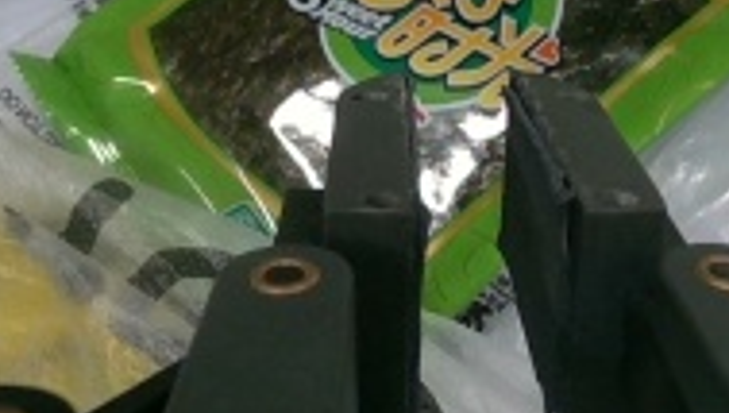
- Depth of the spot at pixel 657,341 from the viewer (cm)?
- 7.1 cm.
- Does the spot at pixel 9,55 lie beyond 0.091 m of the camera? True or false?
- true
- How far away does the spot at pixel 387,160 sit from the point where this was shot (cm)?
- Roughly 8.6 cm.
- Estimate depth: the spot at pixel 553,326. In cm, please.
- Approximately 8.2 cm.
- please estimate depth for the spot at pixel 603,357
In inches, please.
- Depth: 3.1 in.
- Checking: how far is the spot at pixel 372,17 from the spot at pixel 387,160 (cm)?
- That's roughly 9.2 cm.
